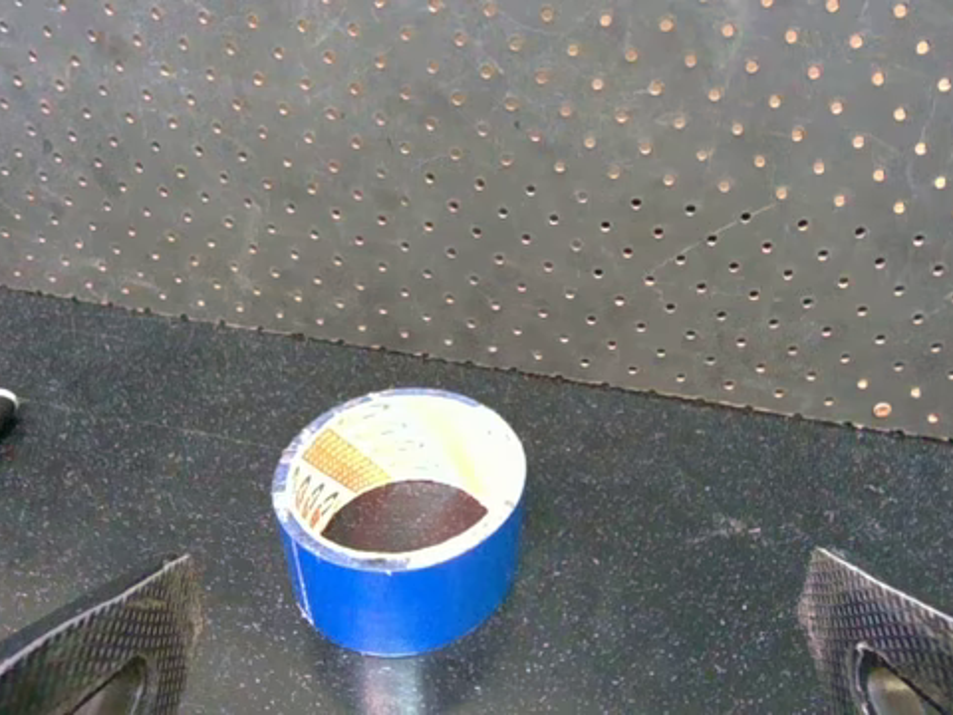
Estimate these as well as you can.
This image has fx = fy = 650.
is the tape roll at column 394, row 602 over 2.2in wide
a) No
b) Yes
b) Yes
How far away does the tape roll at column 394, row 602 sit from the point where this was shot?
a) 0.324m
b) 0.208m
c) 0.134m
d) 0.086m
b) 0.208m
